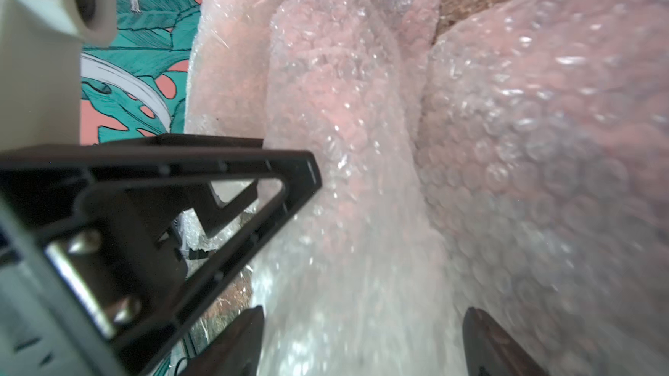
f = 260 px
Input: Determine whether the bubble wrap at (573, 157) is within 7.1 inches of the end-effector fingertips. Format: JSON
Output: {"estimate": true}
